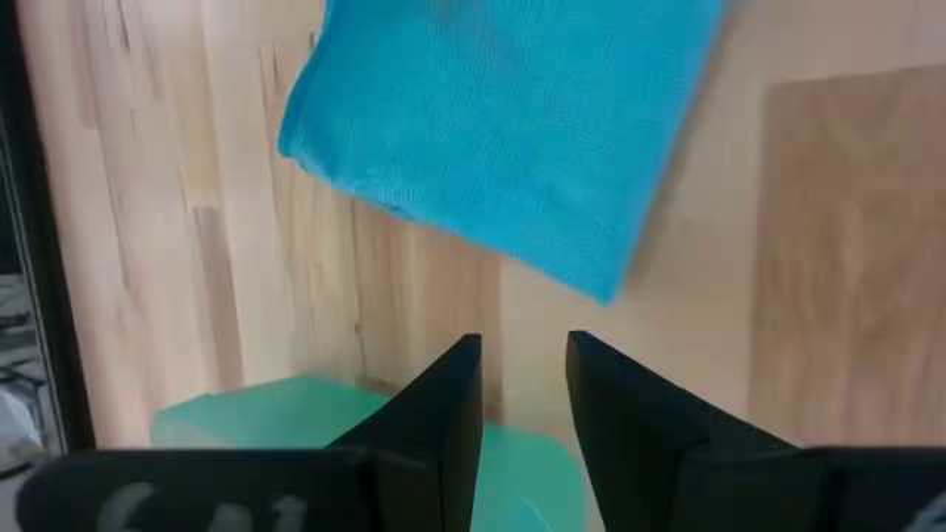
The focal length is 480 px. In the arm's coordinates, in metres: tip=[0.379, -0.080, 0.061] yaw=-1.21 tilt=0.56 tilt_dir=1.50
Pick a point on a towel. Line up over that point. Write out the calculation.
Towel: at (503, 133)
Spot straight below the gripper: (602, 304)
Error right in the image ≈ -0.036 m
Error up in the image ≈ 0.061 m
Image right, in the arm's axes = (cos(yaw), sin(yaw)) = (cos(-1.21), sin(-1.21)) = (0.353, -0.936)
Image up, in the arm's axes = (-sin(yaw), cos(yaw)) = (0.936, 0.353)
Move = error right * image right + error up * image up = -0.036 * (0.353, -0.936) + 0.061 * (0.936, 0.353) = (0.044, 0.055) m
Target = tip + move = (0.379, -0.080) + (0.044, 0.055) = (0.423, -0.025) m
Length of the move = sqrt(0.044^2 + 0.055^2) = 0.070 m
Lined up already (within 0.02 m)? 0.070 >= 0.02, so no
